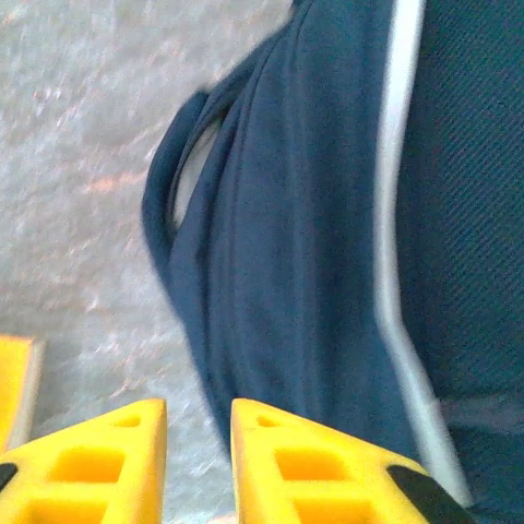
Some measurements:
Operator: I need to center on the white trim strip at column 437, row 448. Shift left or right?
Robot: Right.
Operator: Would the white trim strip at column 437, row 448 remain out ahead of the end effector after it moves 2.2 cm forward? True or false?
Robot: True.
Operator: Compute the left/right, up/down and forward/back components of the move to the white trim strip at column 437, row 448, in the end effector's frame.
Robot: 8.9 cm right, 6.1 cm down, 4.3 cm forward.
